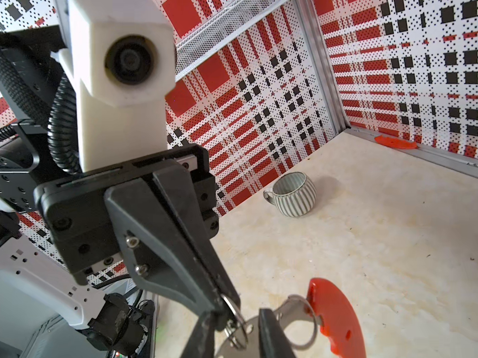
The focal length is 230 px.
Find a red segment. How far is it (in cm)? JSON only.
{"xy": [185, 20], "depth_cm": 56.4}
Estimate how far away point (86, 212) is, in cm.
11.3
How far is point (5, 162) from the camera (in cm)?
18.6
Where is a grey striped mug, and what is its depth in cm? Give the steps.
Pixel: (292, 196)
Edges: (279, 178), (307, 212)
Size in pixels = √((307 - 279)² + (212 - 178)²) = 44 px
Real size ≈ 10.8 cm
Distance = focal length × real size / size in pixels = 230 × 10.8 / 44 = 56.5 cm
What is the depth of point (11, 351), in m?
0.957
